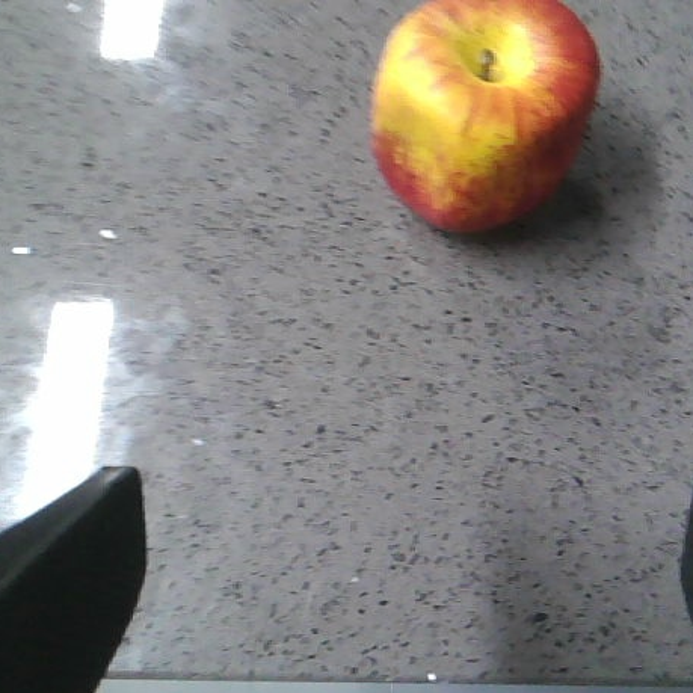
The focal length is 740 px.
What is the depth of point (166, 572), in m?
0.237
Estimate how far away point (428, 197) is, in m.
0.240
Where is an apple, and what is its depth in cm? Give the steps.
Location: (486, 83)
Edges: (372, 116), (589, 116)
Size in the image = 589 - 372 = 217 px
True size ≈ 6.7 cm
Distance = focal length * true size / size in the image = 740 * 6.7 / 217 = 22.8 cm
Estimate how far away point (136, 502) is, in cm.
10.9
